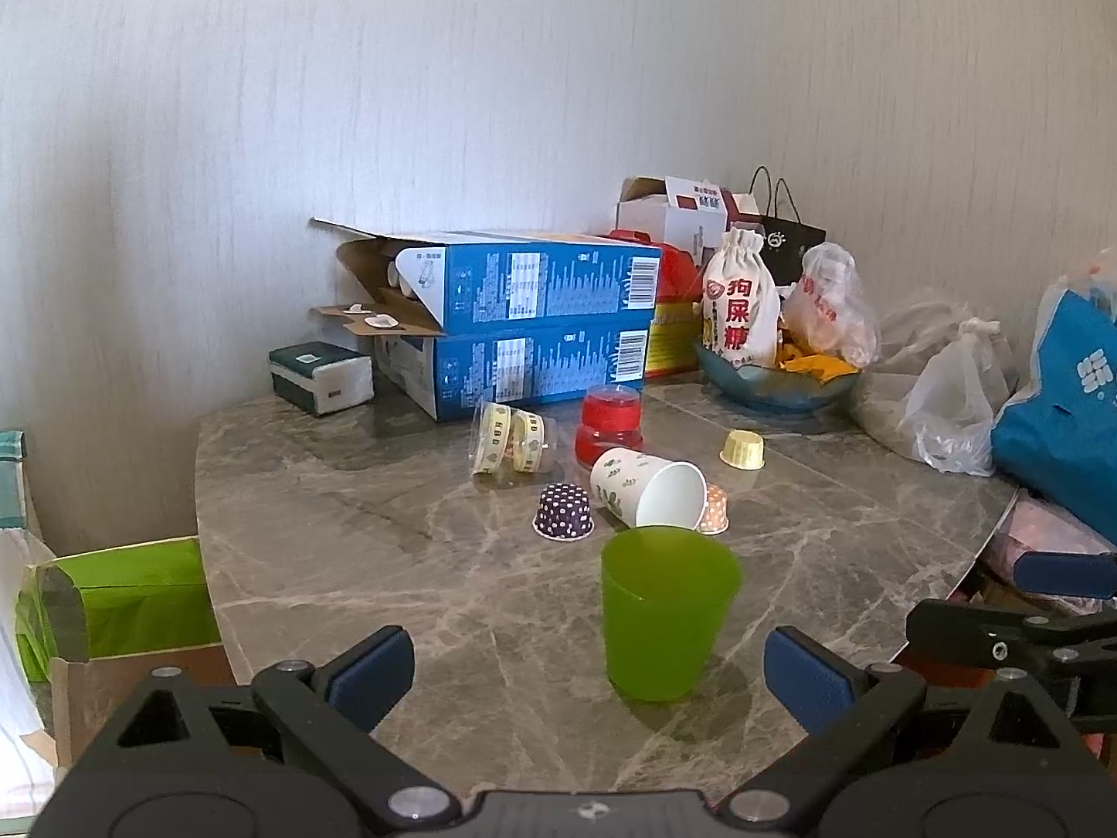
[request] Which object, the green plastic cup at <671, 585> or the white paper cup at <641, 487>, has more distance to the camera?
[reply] The white paper cup.
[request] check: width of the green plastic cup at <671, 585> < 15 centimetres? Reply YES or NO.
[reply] YES.
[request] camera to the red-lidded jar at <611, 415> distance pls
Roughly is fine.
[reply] ~55 centimetres.
